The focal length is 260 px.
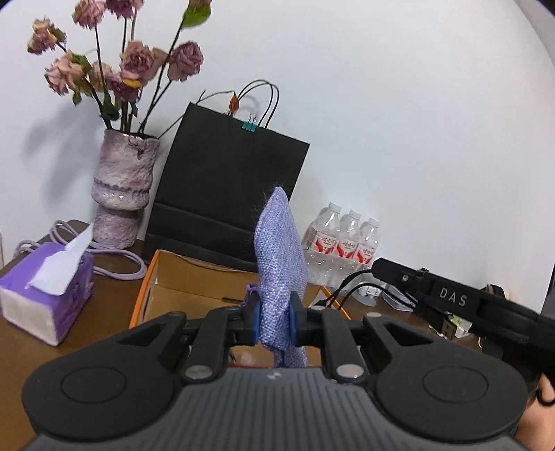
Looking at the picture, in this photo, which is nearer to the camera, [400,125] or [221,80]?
[221,80]

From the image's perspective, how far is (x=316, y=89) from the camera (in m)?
0.542

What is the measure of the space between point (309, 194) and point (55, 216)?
687 mm

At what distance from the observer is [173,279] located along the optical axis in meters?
0.427

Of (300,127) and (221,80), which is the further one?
(300,127)

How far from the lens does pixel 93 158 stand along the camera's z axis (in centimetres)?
49.3

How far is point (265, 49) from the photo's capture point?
48.9 centimetres

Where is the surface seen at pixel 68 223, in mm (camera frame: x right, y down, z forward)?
(-498, -24, 478)

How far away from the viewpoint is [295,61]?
0.510 meters

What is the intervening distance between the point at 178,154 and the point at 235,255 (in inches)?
8.89

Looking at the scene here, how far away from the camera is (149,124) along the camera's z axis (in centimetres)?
49.9

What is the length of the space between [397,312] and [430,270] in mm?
233

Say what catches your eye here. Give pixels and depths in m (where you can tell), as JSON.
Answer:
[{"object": "open orange cardboard box", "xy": [152, 277]}, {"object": "cable", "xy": [343, 284]}, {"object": "purple tissue box", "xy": [45, 288]}, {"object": "purple woven cloth pouch", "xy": [279, 263]}, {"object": "black paper bag", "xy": [225, 187], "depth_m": 0.478}]

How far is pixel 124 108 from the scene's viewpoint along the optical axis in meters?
0.365

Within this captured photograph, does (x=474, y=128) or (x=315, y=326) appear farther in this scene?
(x=474, y=128)

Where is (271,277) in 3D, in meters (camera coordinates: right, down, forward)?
(-0.002, 0.022, 0.128)

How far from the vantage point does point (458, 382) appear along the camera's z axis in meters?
0.045

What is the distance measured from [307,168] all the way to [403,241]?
385 millimetres
